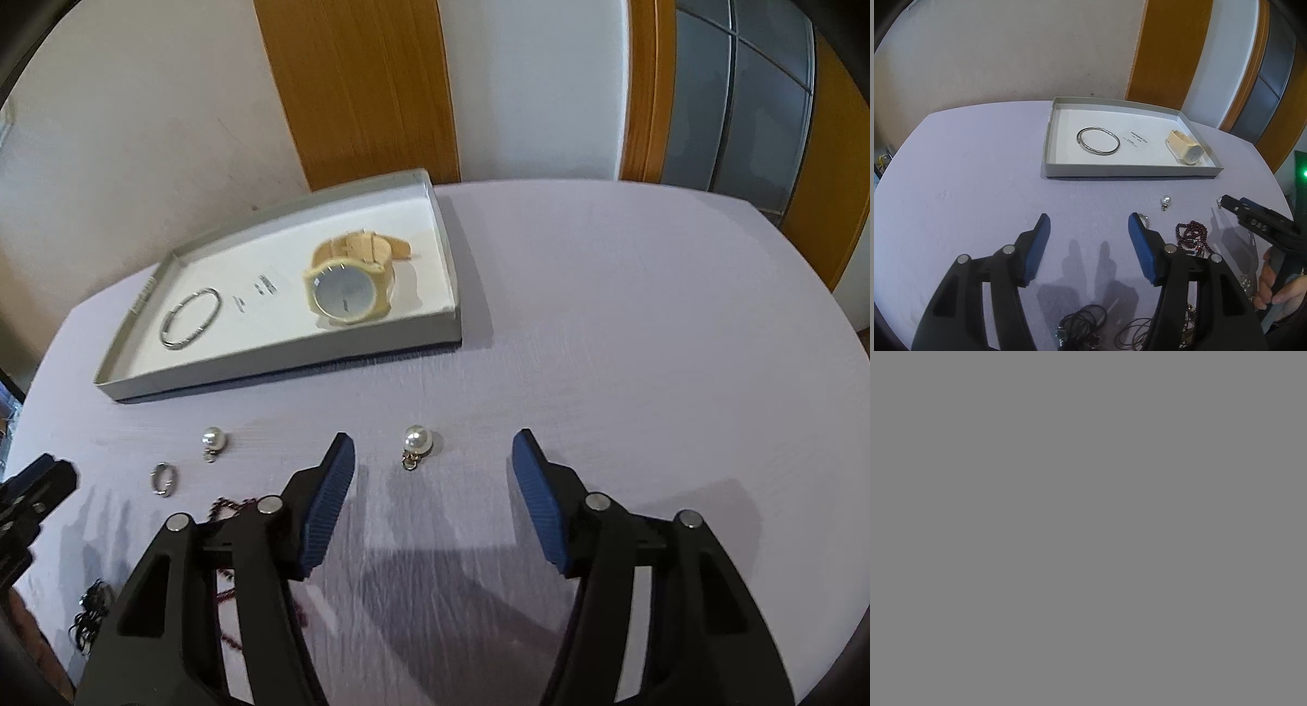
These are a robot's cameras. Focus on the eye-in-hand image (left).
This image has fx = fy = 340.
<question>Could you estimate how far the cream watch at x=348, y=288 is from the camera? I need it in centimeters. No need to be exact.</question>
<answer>18cm or so.</answer>
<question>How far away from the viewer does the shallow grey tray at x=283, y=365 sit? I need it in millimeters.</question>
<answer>Somewhere near 174mm.</answer>
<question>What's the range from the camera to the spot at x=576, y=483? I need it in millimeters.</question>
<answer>The depth is 85mm.</answer>
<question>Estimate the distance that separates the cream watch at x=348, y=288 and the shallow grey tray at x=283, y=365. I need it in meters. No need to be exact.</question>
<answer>My estimate is 0.06m.</answer>
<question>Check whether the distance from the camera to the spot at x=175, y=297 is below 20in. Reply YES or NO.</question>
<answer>YES</answer>
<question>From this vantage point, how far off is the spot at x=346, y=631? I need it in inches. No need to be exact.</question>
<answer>4in.</answer>
